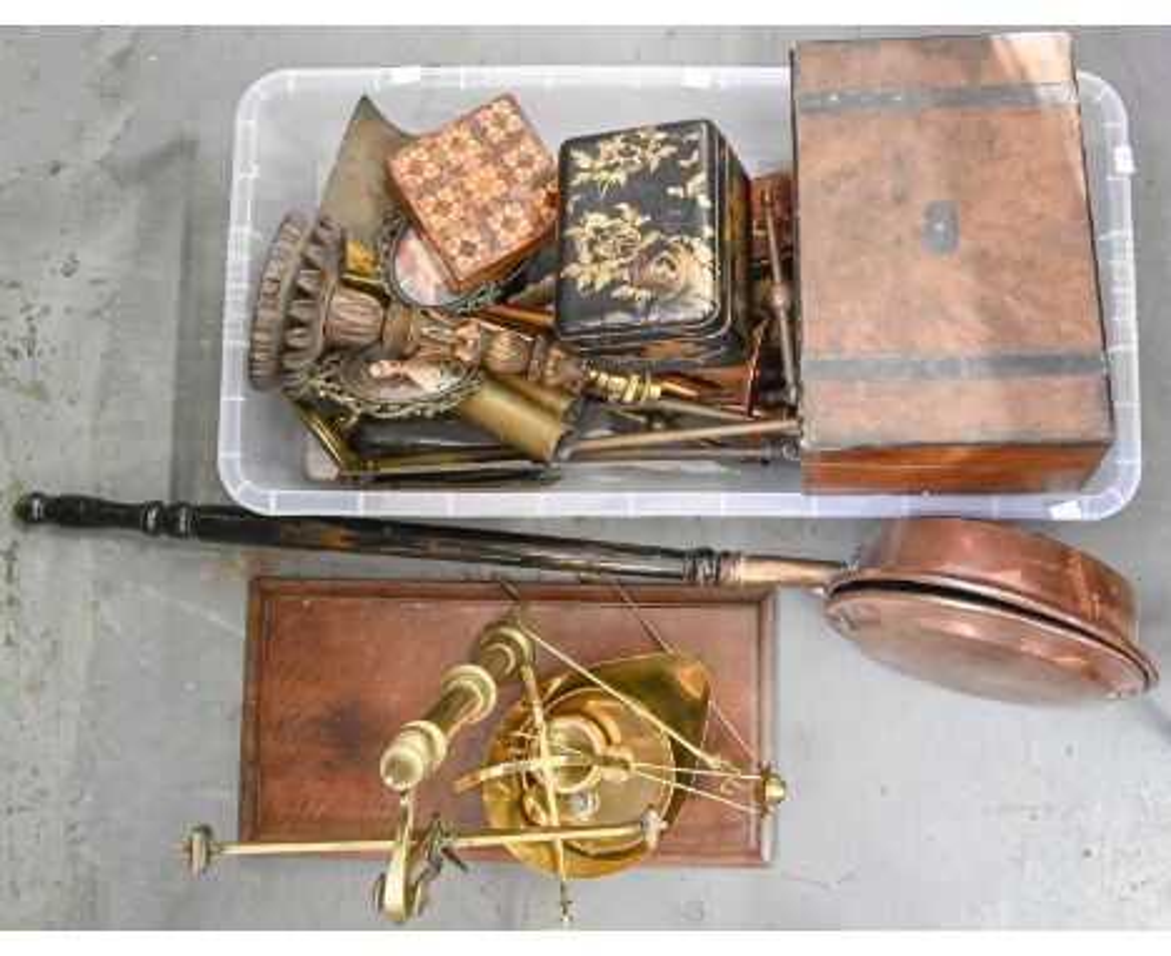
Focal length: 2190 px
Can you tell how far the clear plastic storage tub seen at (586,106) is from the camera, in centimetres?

197.1 centimetres

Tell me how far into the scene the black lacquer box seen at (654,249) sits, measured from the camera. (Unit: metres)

1.784 metres

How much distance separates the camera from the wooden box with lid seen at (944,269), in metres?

1.745 metres

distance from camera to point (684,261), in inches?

69.9 inches

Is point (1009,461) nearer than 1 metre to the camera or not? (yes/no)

no

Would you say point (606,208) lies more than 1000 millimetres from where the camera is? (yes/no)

yes

